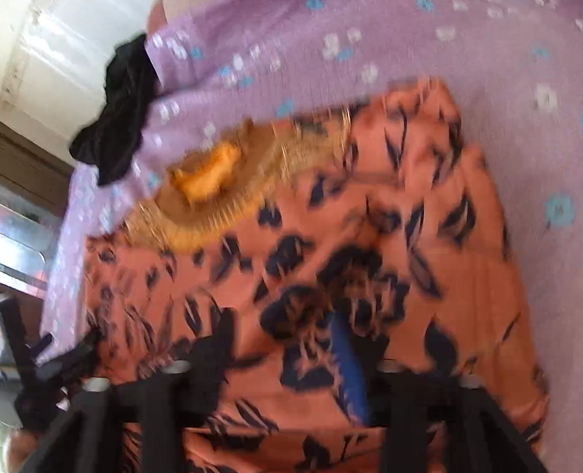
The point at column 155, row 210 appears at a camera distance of 0.28m.
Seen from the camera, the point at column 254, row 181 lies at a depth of 0.22m.
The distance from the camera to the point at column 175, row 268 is 0.22m.
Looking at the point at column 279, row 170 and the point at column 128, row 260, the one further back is the point at column 128, row 260.
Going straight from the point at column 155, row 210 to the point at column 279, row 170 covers 0.16m.
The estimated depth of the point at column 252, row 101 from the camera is 0.29m.
